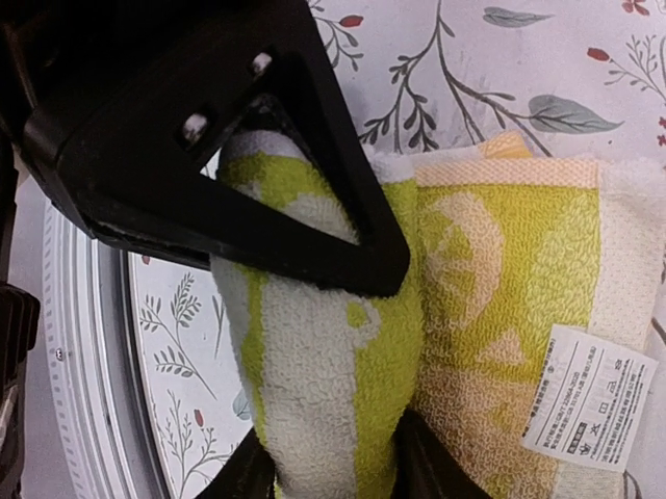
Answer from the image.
the surface at (612, 75) distance to camera:
8.4 cm.
the yellow-green towel located at (312, 343) depth:
7.3 cm.
camera depth of the white label located at (588, 395):
7.0 cm.
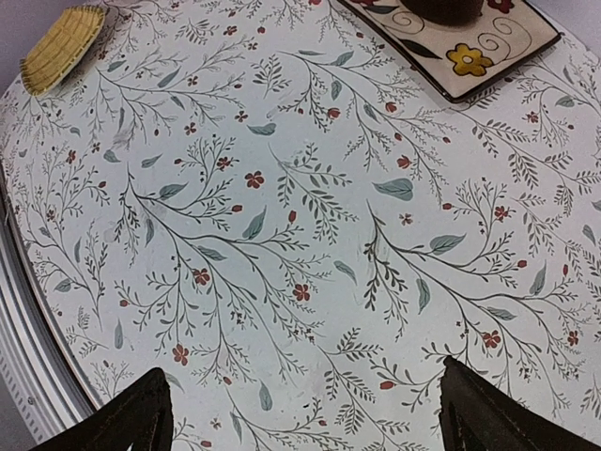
the floral tablecloth located at (300, 236) distance to camera:
25.9 cm.
the surface at (145, 158) depth:
30.1 cm.
camera depth of the surface at (527, 290):
22.1 cm.
